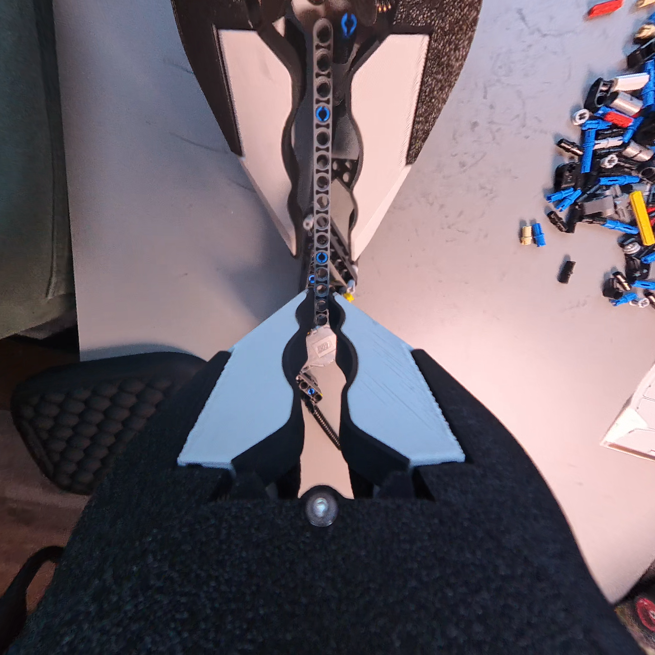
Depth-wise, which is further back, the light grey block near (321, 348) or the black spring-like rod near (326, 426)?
The black spring-like rod
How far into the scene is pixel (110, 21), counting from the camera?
164 mm
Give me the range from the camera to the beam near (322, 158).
122 mm
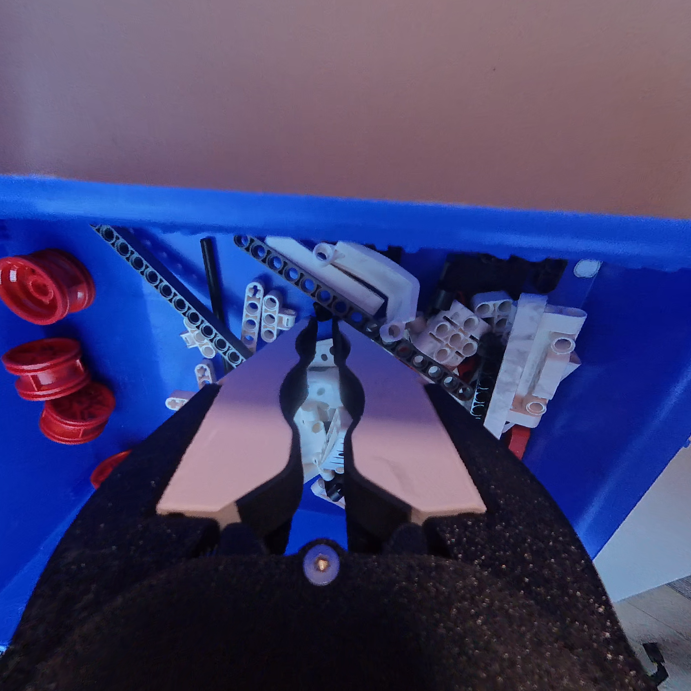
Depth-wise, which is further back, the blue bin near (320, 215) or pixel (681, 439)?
Pixel (681, 439)
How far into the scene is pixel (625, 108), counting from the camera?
115 mm
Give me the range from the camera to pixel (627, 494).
123 mm
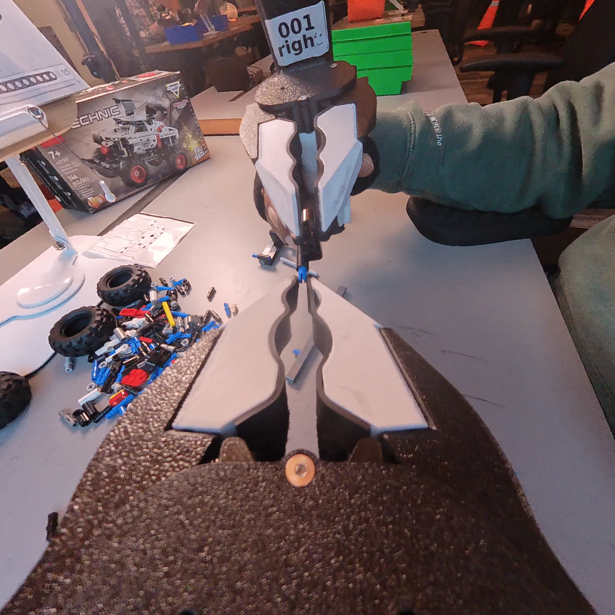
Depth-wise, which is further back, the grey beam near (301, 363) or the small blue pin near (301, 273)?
The grey beam
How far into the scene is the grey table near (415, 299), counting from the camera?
269 mm
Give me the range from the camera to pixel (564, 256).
264 mm
